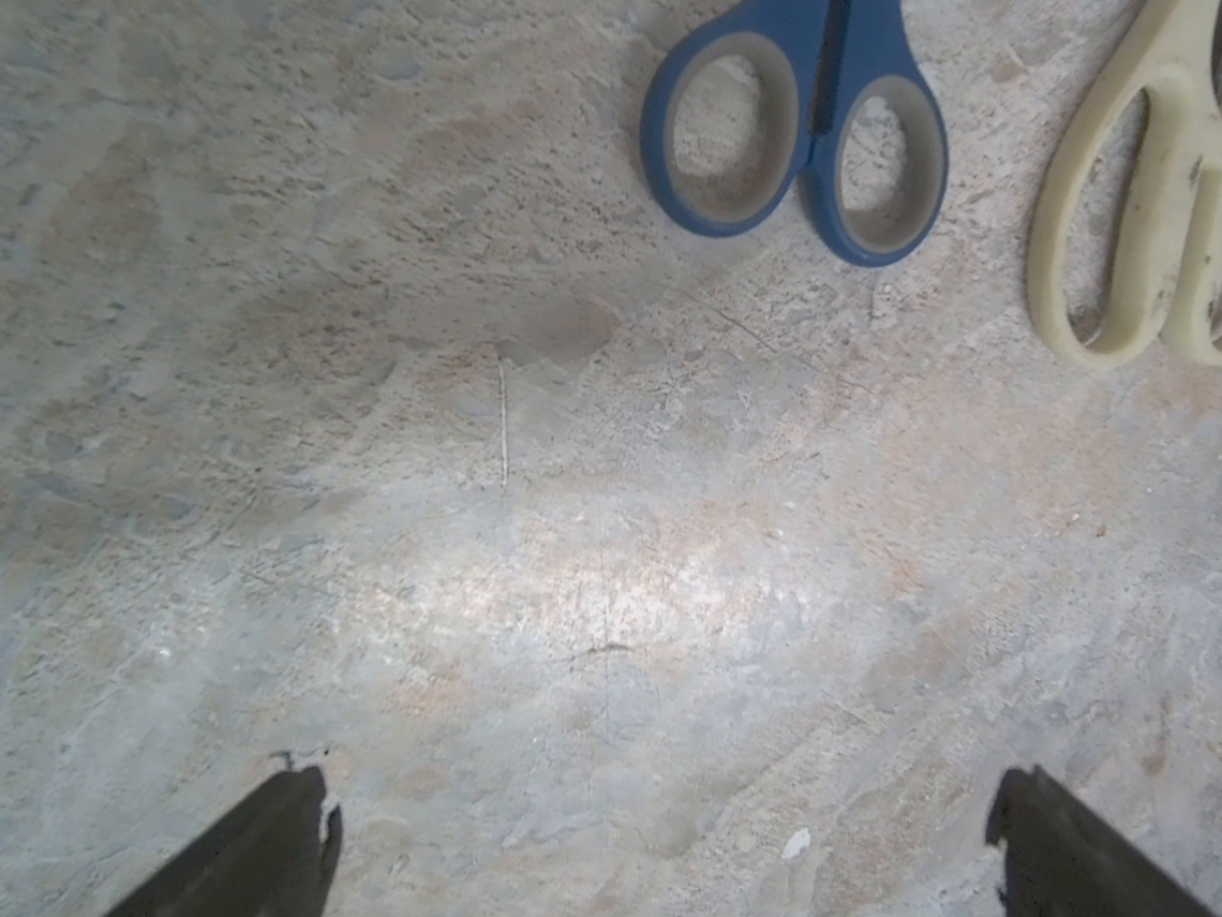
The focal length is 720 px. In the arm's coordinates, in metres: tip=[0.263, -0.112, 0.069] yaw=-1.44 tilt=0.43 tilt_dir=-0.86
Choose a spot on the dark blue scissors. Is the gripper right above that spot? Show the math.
Dark blue scissors: pixel (818, 34)
Spot straight below the gripper: (565, 582)
Offset right in the image ≈ 0.048 m
Offset up in the image ≈ 0.100 m
Image right, in the arm's axes = (cos(yaw), sin(yaw)) = (cos(-1.44), sin(-1.44)) = (0.130, -0.991)
Image up, in the arm's axes = (-sin(yaw), cos(yaw)) = (0.991, 0.130)
Move = offset right × image right + offset up × image up = 0.048 × (0.130, -0.991) + 0.100 × (0.991, 0.130) = (0.105, -0.035) m
New position = tip + move = (0.263, -0.112) + (0.105, -0.035) = (0.368, -0.147) m
Distance to move = √(0.105² + (-0.035)²) = 0.111 m
Lined up (within 0.02 m)? 0.111 ≥ 0.02, so no
